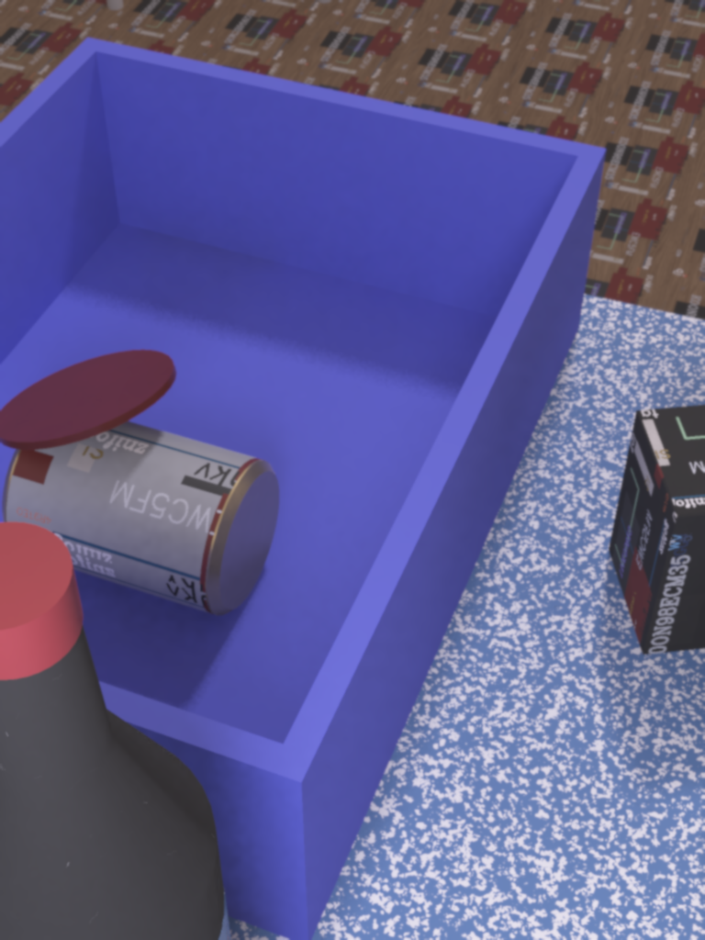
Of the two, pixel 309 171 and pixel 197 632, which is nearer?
pixel 197 632

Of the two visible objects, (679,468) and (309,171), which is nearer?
(679,468)

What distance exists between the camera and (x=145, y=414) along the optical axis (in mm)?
768

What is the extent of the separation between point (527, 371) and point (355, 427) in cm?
11.2

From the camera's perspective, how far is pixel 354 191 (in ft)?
2.626

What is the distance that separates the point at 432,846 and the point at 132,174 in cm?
45.2

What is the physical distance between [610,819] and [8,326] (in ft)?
1.374

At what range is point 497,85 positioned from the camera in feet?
7.964

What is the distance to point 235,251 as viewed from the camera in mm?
865

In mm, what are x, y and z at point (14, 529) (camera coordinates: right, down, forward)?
(-74, 13, 314)

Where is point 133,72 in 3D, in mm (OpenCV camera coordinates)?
(-122, -222, 801)

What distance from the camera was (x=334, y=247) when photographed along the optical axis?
834 mm

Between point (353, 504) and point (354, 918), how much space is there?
22.1 cm

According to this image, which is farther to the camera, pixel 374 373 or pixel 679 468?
pixel 374 373

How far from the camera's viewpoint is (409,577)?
0.557 metres

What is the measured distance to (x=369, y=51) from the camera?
2503 mm

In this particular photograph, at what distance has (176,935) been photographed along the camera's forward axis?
1.221ft
